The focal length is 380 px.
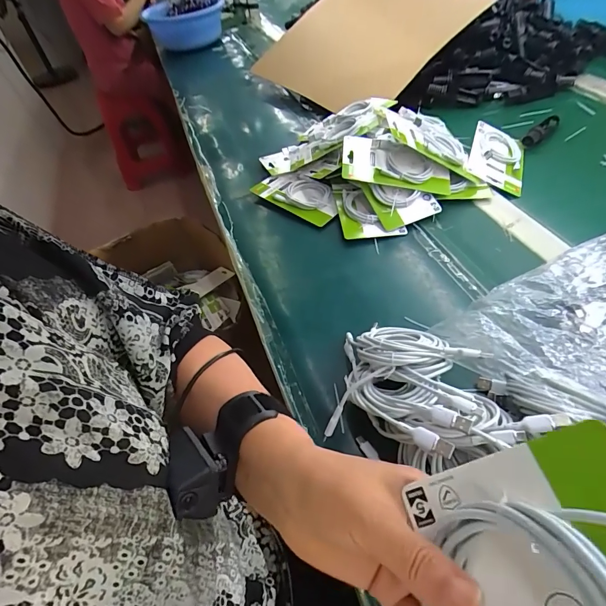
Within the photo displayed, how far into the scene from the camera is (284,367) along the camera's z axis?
0.48 meters

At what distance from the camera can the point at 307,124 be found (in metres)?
0.90

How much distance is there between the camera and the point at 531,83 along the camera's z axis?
81.0cm

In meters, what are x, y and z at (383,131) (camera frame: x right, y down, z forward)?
(0.143, -0.302, 0.672)

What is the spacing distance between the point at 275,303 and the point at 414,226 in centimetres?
25.3

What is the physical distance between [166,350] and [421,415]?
0.726 ft

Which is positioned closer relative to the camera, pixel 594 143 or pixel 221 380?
pixel 221 380

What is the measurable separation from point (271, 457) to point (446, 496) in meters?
0.10

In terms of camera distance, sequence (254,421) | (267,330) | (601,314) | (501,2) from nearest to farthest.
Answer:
(254,421)
(601,314)
(267,330)
(501,2)

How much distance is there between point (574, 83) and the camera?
830 millimetres

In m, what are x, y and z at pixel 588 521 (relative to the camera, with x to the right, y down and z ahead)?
(0.111, 0.085, 0.148)

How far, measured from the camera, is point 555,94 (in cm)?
80.8

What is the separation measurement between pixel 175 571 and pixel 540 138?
2.773 ft

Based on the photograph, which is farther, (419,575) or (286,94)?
(286,94)

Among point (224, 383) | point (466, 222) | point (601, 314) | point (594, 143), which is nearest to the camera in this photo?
point (224, 383)

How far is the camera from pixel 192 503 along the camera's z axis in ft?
0.76

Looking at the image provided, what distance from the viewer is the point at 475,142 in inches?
26.76

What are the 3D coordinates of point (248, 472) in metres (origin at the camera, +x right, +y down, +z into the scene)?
(-0.036, 0.111, 0.250)

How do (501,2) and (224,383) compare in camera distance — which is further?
(501,2)

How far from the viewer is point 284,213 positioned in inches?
26.71

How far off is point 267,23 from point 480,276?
7.164 ft

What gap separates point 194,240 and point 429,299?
80.5cm

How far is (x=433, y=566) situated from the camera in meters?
0.17
